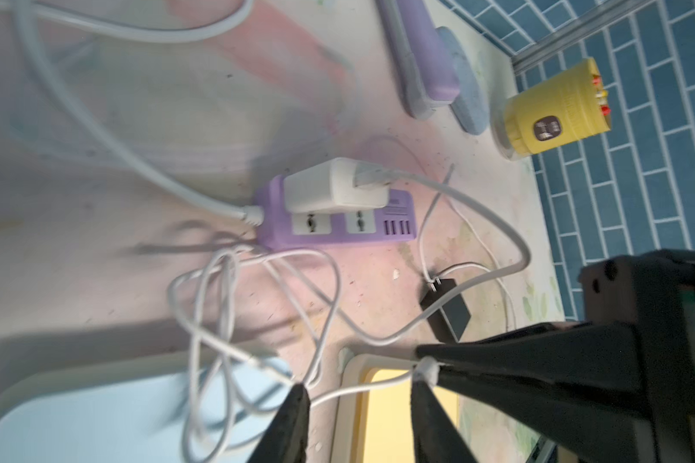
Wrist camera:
**Name the horizontal direction in the image that the white adapter should be moved to align with the gripper.
Options: right | left**
right

**Moving the purple power strip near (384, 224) so it sits at the white adapter: farther from the camera, or closer to the camera?
Options: farther | closer**
closer

**Should the gripper translate right or left in the image frame to decrease separation from the purple power strip?
Options: left | right**
right

